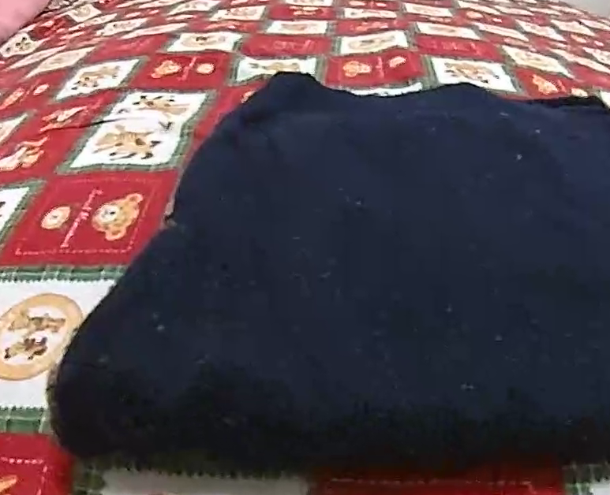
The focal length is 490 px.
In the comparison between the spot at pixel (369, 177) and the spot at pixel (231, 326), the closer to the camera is the spot at pixel (231, 326).
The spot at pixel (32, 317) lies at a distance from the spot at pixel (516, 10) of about 102.5 centimeters.
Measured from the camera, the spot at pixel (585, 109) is 32.1 centimeters away.
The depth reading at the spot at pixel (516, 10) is 87.2 centimeters.
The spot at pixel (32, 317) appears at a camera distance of 20.5 centimeters.
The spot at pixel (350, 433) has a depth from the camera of 13.0 centimeters.
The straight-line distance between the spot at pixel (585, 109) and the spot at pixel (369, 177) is 22.3 centimeters.
